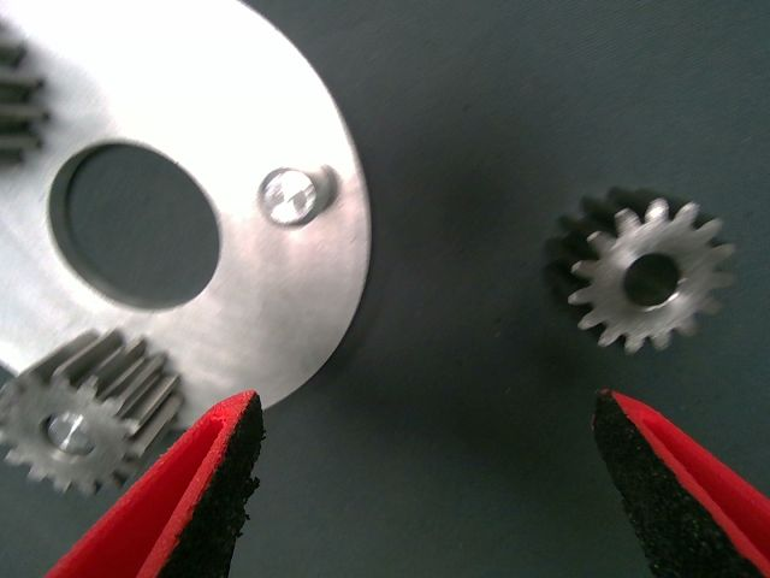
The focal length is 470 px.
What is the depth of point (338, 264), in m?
0.138
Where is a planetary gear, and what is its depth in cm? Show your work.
Pixel: (84, 412)
Endpoints: (32, 368), (144, 452)
Span in the image = sqrt((144 - 32)^2 + (452 - 368)^2) = 140 px
True span: about 3.7 cm
Depth = focal length * true span / span in the image = 470 * 3.7 / 140 = 12.4 cm
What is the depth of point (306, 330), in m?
0.145
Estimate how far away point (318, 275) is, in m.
0.139
